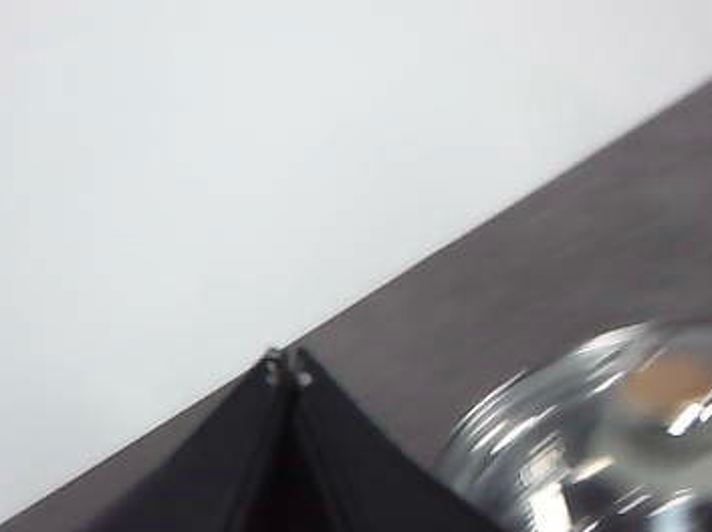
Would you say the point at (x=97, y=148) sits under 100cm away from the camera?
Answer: Yes.
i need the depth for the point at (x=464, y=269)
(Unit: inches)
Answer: 36.8in.
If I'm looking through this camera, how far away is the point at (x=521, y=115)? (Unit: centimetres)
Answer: 101.5cm.
